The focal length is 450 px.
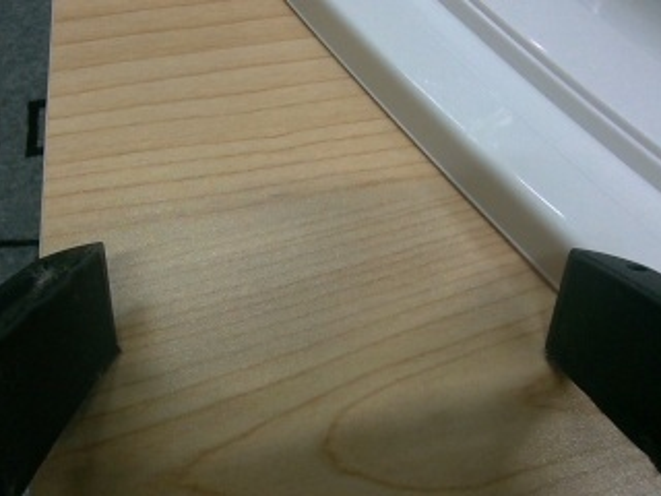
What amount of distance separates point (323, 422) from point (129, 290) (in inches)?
2.08

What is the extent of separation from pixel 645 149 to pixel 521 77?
0.038 m

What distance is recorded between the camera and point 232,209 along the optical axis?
111 mm

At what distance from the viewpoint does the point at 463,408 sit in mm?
97

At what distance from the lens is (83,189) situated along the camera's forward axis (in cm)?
10.9

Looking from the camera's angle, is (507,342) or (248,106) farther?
(248,106)

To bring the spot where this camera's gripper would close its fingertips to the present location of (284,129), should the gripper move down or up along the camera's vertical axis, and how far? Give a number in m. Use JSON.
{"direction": "up", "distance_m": 0.040}

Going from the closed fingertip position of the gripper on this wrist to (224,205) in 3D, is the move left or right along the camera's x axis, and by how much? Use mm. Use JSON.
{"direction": "left", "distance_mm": 26}

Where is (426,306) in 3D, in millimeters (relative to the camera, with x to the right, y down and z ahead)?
(22, 14, 105)

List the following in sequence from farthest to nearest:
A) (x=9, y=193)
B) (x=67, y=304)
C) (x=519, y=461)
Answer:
(x=9, y=193) > (x=519, y=461) > (x=67, y=304)

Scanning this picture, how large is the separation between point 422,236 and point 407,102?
0.037 m

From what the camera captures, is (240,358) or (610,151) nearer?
(240,358)

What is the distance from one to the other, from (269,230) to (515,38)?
0.319 feet

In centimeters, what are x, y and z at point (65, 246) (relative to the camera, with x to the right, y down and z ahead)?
(-6.4, 0.0, 10.3)

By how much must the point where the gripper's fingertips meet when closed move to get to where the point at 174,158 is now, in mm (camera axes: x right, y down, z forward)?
(-40, -31, 2)

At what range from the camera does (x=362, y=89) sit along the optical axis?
0.433 ft

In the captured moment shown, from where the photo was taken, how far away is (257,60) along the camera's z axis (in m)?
0.132

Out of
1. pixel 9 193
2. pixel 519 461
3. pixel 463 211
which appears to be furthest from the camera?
pixel 9 193

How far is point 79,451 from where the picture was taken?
0.085 meters

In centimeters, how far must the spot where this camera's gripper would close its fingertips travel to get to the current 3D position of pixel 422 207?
3.0

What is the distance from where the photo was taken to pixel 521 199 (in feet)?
0.362

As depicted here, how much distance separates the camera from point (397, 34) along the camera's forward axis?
0.127m

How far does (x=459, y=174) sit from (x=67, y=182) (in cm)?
10.1

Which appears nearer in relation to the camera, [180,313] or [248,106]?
[180,313]

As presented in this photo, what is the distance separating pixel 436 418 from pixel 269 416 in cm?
3.5

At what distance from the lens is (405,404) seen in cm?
9.6

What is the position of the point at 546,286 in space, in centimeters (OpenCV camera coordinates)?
(5.1, 0.9, 11.1)
